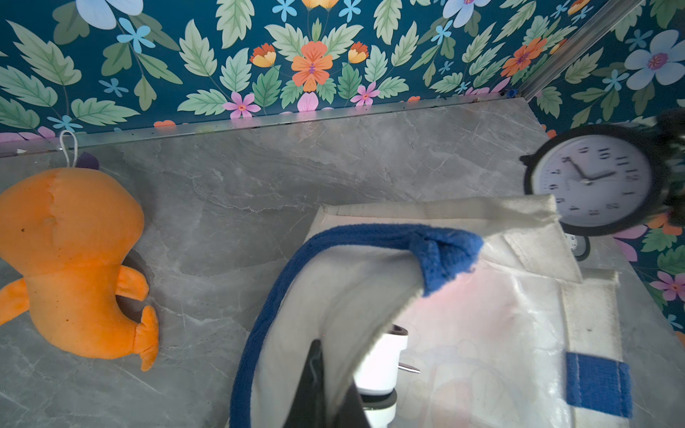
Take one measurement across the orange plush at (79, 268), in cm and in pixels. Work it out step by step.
Actual span ≈ 18.8 cm
Edges: (79, 168), (79, 355)
Span in pixels = 355 − 168 = 187 px
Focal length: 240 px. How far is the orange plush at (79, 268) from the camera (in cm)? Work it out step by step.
Depth = focal length × actual span ÷ span in pixels = 240 × 18.8 ÷ 187 = 24.1 cm
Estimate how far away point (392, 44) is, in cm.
40.8
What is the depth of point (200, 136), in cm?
39.9
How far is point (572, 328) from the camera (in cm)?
18.9
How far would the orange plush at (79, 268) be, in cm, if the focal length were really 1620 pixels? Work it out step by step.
Depth = focal length × actual span ÷ span in pixels = 1620 × 18.8 ÷ 187 = 162.9 cm
